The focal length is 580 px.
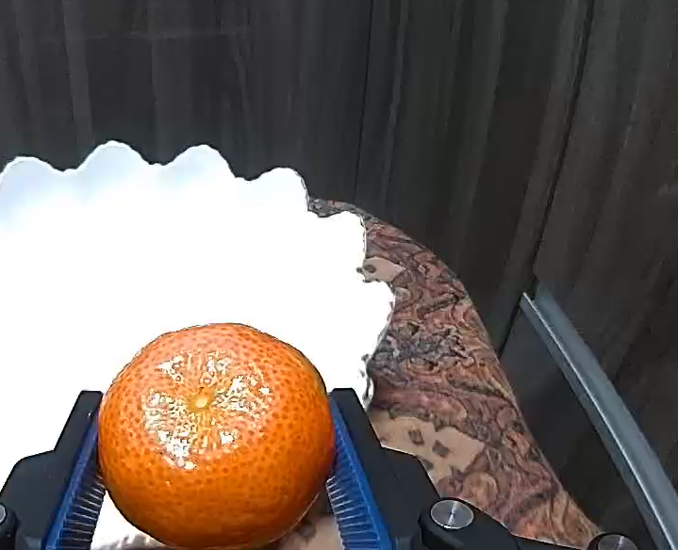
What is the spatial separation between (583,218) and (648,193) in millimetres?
77

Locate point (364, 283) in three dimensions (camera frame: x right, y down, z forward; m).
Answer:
(0.012, 0.004, 0.277)

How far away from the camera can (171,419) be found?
92mm

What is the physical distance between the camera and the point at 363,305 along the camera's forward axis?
26.6cm

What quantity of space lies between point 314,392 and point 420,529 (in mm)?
34

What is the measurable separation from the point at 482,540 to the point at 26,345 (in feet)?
0.951

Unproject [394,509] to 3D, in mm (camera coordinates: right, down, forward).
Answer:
(9, 34, 81)

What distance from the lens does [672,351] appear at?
1.067 ft

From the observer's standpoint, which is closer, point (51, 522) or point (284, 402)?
point (51, 522)

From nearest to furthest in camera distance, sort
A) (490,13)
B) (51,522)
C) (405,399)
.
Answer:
(51,522) → (405,399) → (490,13)

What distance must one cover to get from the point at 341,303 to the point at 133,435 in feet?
0.644

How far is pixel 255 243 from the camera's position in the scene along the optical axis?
340mm

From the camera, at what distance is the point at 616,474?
1.221ft

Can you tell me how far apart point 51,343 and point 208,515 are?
24.8 centimetres

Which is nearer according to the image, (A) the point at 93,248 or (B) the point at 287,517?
(B) the point at 287,517

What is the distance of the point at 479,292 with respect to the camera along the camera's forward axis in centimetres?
58.8

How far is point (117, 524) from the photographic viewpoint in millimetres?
166

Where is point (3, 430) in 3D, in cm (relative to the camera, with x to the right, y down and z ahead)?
(-16.0, 7.9, 24.2)

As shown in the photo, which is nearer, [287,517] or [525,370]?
[287,517]

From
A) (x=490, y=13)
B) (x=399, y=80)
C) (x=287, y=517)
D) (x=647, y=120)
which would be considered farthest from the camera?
(x=399, y=80)

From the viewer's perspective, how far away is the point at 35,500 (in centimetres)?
7.3

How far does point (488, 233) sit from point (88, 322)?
1.275 feet

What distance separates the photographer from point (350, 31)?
717mm
